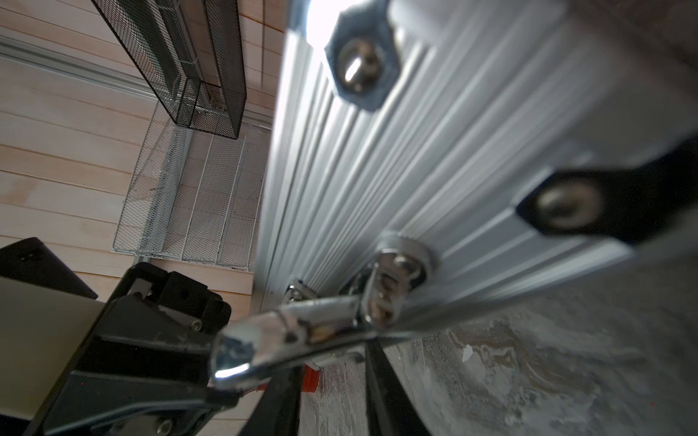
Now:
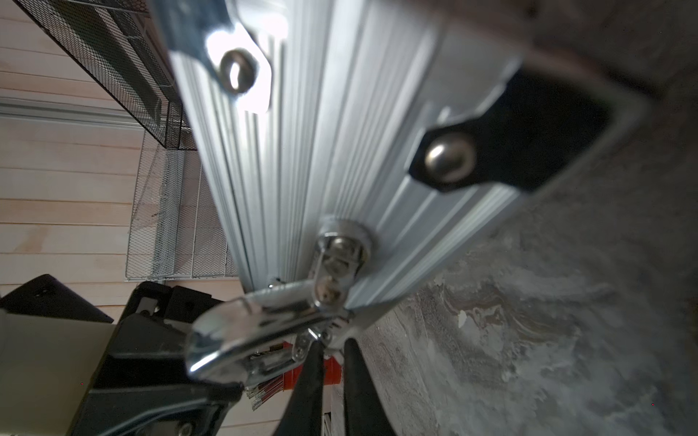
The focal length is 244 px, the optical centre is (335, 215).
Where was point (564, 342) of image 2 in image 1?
[581, 398]
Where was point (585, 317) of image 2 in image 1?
[607, 378]
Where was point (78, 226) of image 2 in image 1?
[69, 186]
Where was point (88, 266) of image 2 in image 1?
[73, 229]
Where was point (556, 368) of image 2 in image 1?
[568, 422]
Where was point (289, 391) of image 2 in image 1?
[261, 392]
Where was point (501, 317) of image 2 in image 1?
[512, 359]
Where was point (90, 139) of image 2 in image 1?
[98, 100]
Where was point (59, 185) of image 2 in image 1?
[56, 140]
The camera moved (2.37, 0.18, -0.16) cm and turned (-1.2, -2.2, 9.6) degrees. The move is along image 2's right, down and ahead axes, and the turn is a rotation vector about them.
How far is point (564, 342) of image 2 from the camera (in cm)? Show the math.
Same point in image 1: (581, 398)
Lens distortion: small, but non-square pixels can throw off triangulation
Estimated depth ≈ 10.7 cm
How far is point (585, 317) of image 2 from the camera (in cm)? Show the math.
Same point in image 1: (607, 378)
Lens distortion: small, but non-square pixels can throw off triangulation
Estimated depth ≈ 10.0 cm
